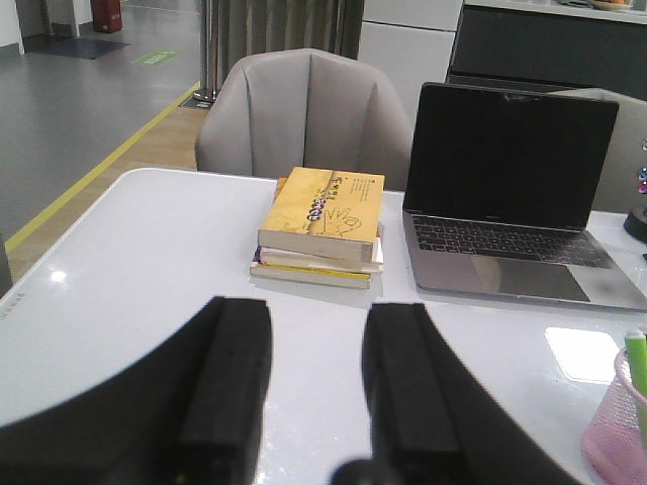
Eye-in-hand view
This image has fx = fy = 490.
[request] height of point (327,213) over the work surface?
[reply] ~66mm.
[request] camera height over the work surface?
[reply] ~374mm.
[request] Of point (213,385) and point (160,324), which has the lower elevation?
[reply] Point (160,324).
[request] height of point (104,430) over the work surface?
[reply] ~316mm.
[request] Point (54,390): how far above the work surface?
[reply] ~0mm.
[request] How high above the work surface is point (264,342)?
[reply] ~305mm.
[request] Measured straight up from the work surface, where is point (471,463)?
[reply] ~316mm.
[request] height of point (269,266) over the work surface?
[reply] ~15mm.
